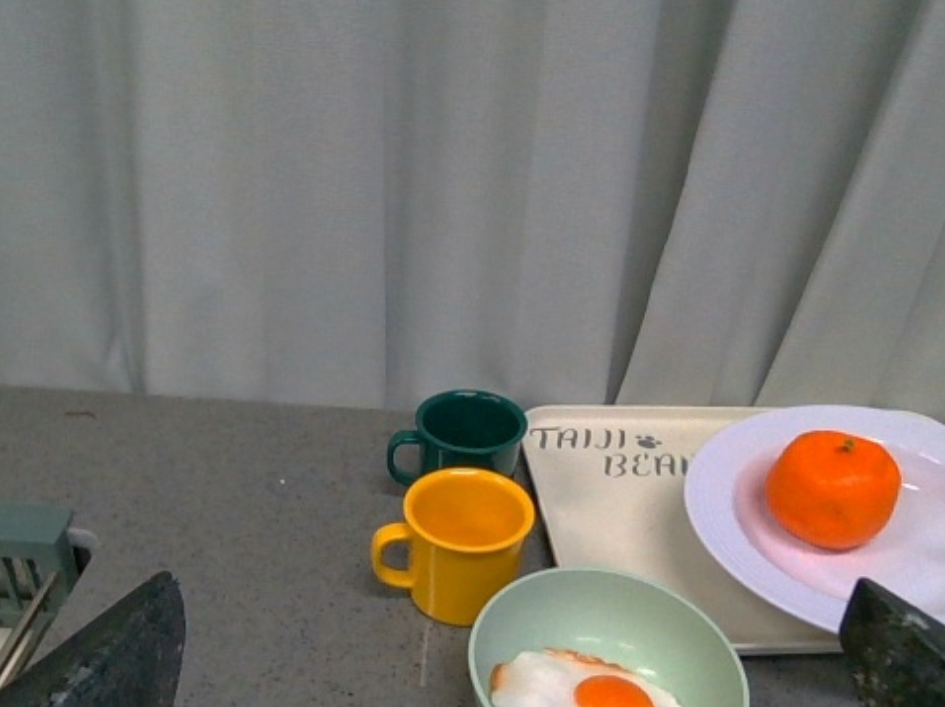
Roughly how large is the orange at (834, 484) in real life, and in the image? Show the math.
True span ~ 7.6 cm
Edges: (807, 539), (858, 437)
Span in the image = sqrt((858 - 807)**2 + (539 - 437)**2) = 114 px
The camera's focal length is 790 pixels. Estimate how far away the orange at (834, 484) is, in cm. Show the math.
Distance = focal length * true span / span in the image = 790 * 7.6 / 114 = 52.7 cm
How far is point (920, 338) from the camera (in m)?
0.646
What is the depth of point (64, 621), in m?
0.465
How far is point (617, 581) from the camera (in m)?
0.433
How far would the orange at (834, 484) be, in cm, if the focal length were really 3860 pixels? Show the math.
Distance = focal length * true span / span in the image = 3860 * 7.6 / 114 = 257.3 cm
